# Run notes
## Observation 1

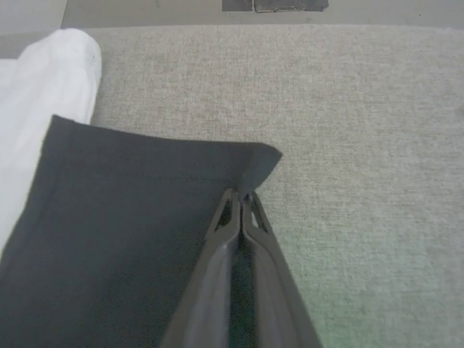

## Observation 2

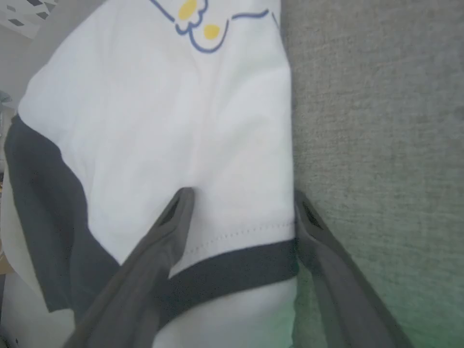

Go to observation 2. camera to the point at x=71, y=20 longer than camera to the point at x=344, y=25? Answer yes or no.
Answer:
yes
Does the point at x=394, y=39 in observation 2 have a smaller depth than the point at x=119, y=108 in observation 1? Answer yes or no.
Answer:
yes
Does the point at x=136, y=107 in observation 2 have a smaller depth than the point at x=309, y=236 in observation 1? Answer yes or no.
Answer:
no
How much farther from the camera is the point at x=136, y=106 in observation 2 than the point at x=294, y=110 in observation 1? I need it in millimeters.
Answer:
27 mm
